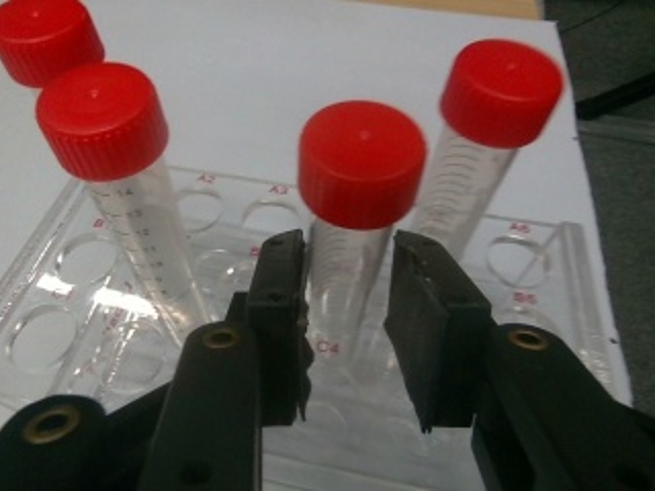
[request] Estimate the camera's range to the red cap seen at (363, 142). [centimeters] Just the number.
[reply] 5.8
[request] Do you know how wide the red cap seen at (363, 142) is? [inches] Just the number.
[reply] 0.6
